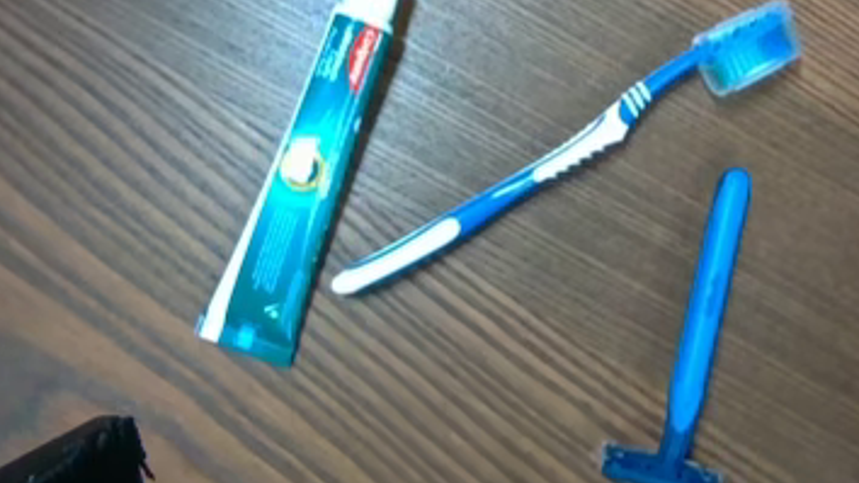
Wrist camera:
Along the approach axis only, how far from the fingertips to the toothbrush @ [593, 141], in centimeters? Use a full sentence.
Along where the gripper points, the separation between its tips and the toothbrush @ [593, 141] is 18.3 cm.
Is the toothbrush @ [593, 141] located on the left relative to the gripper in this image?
No.
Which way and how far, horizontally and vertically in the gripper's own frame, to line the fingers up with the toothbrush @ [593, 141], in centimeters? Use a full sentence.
The sideways and vertical offset from the gripper's axis to the toothbrush @ [593, 141] is 2.4 cm to the right and 3.8 cm down.
